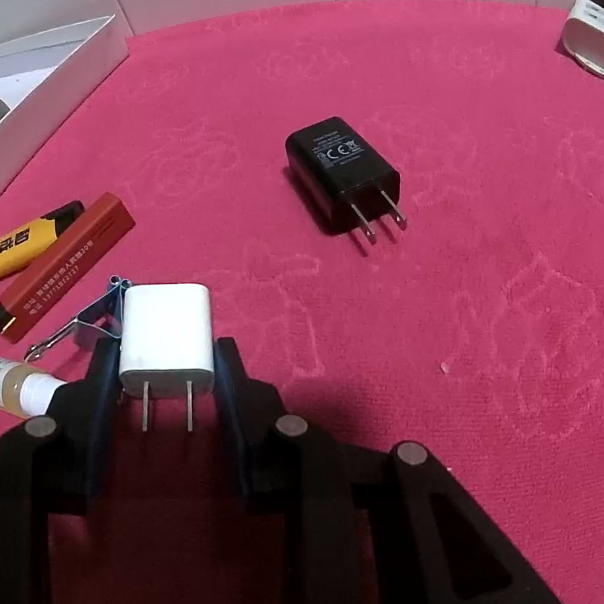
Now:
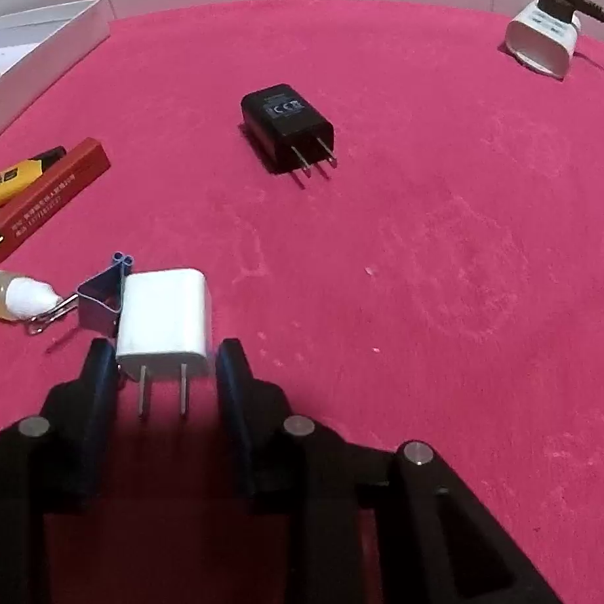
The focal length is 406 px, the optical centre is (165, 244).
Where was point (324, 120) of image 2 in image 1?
[389, 168]
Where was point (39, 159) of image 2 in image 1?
[52, 219]
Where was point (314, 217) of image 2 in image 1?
[376, 290]
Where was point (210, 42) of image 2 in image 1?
[239, 59]
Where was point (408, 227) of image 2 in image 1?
[484, 299]
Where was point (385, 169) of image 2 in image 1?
[455, 220]
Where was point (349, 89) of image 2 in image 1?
[403, 113]
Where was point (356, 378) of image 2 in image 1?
hidden
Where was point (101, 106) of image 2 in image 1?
[122, 143]
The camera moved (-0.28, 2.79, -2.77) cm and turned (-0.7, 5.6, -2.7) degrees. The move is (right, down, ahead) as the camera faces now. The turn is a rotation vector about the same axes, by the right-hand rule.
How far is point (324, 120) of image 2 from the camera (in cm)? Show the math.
Match in image 1: (389, 168)
Lens distortion: too large to triangulate
Estimated depth ≈ 16.0 cm
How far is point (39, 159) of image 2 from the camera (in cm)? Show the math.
Match in image 1: (52, 219)
Lens distortion: too large to triangulate
Estimated depth ≈ 21.3 cm
